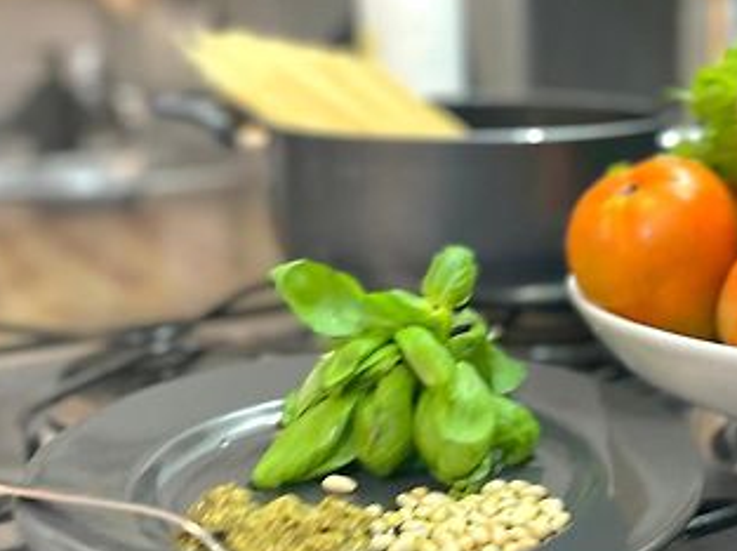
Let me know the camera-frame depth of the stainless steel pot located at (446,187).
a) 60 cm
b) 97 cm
b
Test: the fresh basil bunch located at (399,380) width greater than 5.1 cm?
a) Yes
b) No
a
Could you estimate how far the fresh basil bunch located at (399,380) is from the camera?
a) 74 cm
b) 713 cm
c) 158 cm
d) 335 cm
a
